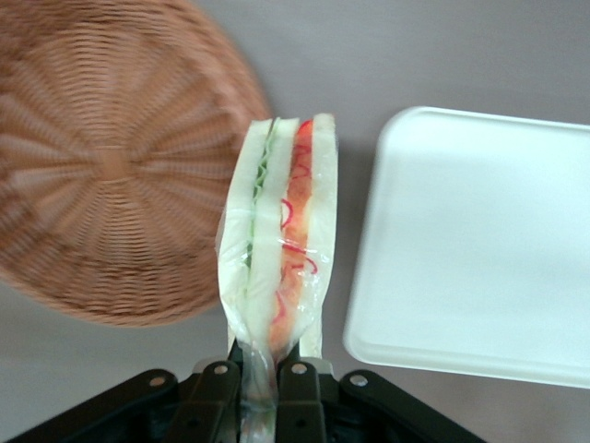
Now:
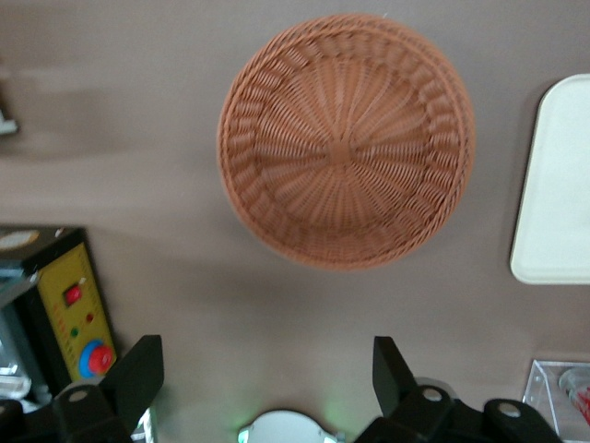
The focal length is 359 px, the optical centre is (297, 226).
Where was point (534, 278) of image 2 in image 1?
[374, 357]
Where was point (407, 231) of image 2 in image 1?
[201, 283]
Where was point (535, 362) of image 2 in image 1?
out of view
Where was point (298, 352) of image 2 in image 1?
hidden
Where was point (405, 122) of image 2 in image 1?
[204, 134]
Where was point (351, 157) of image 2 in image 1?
[130, 171]
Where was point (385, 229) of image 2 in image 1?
[181, 275]
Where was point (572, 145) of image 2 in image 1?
[423, 198]
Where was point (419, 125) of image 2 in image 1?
[223, 141]
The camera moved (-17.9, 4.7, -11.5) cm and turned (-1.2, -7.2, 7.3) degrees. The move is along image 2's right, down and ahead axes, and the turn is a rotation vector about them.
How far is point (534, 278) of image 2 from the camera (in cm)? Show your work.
Match in image 1: (374, 357)
Lens distortion: small
With the camera's turn undone = (374, 357) rotated by (1.2, 7.2, -7.3) degrees = (438, 339)
Shift in x = 438 - 534 = -96 px
Pixels from centre = 438 - 297 = 141 px
Depth = (focal length × move right - pixels from centre × move ahead) / shift = (359 × (-17.9) - 141 × (-11.5)) / (-96) = (-6426.1 - (-1621.5)) / (-96) = -4804.6 / (-96) = 50.0 cm
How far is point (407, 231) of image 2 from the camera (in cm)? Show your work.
Match in image 1: (201, 283)
Lens distortion: small
With the camera's turn undone = (201, 283) rotated by (1.2, 7.2, -7.3) degrees = (255, 283)
Shift in x = 255 - 407 = -152 px
Pixels from centre = 255 - 297 = -42 px
Depth = (focal length × move right - pixels from centre × move ahead) / shift = (359 × (-17.9) - (-42) × (-11.5)) / (-152) = (-6426.1 - 483) / (-152) = -6909.1 / (-152) = 45.5 cm
